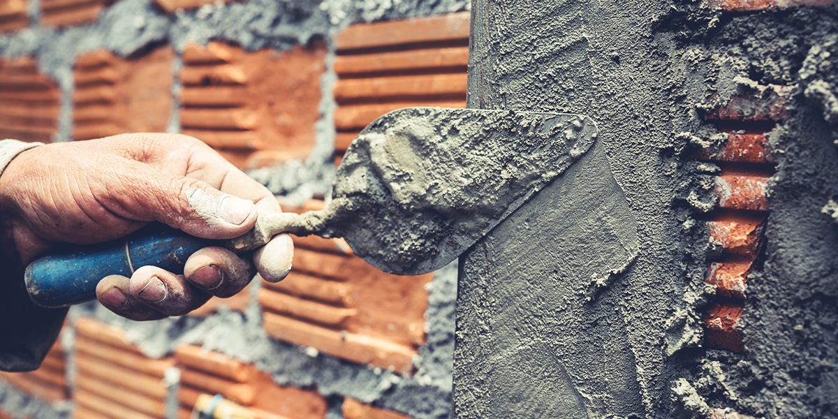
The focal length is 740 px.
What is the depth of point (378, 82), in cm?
51.4
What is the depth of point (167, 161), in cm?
43.7
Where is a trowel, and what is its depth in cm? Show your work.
Pixel: (373, 200)
Endpoints: (29, 292), (595, 137)
Apparent size = √((595 − 29)² + (292 − 137)²) = 587 px
Real size ≈ 28.5 cm
Depth = focal length × real size ÷ apparent size = 740 × 28.5 ÷ 587 = 35.9 cm
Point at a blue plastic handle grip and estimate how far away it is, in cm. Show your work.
Pixel: (105, 261)
Endpoints: (26, 288), (218, 241)
Apparent size = √((218 − 26)² + (288 − 241)²) = 198 px
Real size ≈ 10.4 cm
Depth = focal length × real size ÷ apparent size = 740 × 10.4 ÷ 198 = 38.9 cm
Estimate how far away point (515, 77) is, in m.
0.346
